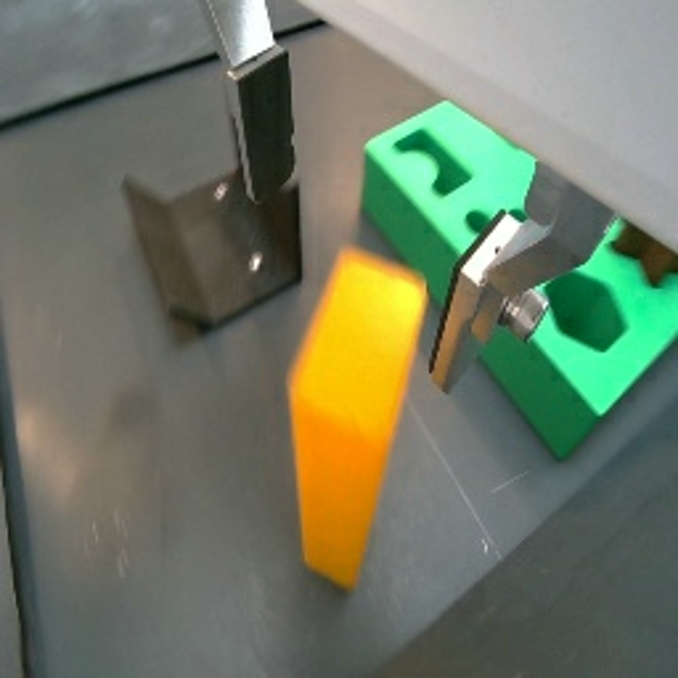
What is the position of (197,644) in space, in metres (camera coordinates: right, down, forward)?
(-0.074, 0.127, 0.226)

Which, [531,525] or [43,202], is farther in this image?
[43,202]

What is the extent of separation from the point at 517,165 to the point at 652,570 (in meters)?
0.236

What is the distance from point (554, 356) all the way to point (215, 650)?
23.6 cm

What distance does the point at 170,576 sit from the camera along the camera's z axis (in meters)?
0.241

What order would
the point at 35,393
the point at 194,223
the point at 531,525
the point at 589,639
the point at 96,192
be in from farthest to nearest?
the point at 96,192, the point at 194,223, the point at 35,393, the point at 531,525, the point at 589,639

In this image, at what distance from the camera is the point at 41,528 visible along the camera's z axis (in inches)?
9.89

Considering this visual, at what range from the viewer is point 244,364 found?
12.05 inches

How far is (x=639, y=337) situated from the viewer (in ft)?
0.853

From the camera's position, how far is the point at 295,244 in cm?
31.5

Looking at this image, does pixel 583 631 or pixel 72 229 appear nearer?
pixel 583 631

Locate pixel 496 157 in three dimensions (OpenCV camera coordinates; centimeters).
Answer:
(13.6, -11.2, 33.9)

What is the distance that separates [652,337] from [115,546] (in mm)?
348

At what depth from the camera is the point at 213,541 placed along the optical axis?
0.250 m

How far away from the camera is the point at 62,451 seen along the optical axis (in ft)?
0.896

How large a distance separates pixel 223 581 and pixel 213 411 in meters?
0.086

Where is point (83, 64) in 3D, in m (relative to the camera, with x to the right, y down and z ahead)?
(-0.269, -0.223, 0.444)

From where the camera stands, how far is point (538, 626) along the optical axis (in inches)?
7.75

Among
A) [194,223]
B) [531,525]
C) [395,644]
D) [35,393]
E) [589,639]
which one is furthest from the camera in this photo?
[194,223]

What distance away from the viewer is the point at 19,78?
1.397 ft

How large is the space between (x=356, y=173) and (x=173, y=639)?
325 millimetres

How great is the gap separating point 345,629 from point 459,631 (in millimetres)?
62

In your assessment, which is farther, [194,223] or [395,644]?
[194,223]
